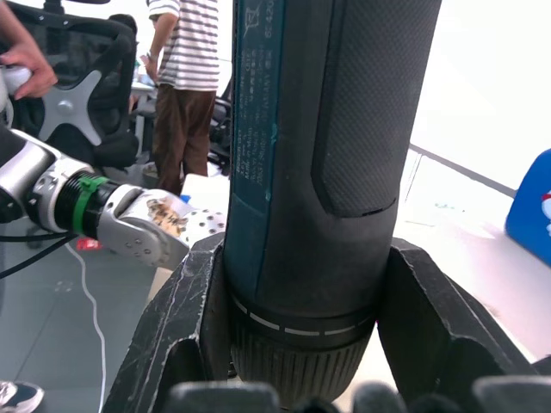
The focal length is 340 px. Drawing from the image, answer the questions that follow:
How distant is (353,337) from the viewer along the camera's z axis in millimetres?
77

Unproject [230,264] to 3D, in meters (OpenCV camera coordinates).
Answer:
(-0.010, 0.013, 0.075)

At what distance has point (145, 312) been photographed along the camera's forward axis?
2.51 inches

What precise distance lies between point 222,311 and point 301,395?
0.102 feet

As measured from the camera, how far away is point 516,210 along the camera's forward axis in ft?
2.137

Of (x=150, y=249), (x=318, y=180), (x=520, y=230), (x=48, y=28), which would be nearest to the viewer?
(x=318, y=180)

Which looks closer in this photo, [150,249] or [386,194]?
[386,194]

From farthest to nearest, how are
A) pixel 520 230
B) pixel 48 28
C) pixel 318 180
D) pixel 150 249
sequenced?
pixel 48 28 > pixel 520 230 > pixel 150 249 > pixel 318 180

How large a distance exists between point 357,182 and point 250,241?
0.077 feet

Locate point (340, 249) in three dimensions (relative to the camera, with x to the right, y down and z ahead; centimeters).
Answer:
(1.2, 0.8, 6.5)

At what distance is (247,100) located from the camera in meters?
0.061

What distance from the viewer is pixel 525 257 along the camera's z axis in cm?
59.2

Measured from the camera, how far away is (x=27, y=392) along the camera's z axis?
2.854ft

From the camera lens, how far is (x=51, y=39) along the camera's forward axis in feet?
3.376

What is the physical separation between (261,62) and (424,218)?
685 mm

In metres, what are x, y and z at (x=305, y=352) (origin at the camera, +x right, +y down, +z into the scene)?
(0.006, 0.032, 0.075)

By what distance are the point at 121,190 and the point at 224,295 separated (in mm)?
240

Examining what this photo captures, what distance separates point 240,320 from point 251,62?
5.5 cm

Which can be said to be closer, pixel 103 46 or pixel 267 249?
pixel 267 249

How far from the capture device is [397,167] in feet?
0.210

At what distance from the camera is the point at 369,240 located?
0.067 meters

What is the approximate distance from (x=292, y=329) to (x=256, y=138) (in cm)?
4.0

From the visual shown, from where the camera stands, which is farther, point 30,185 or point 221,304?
point 30,185
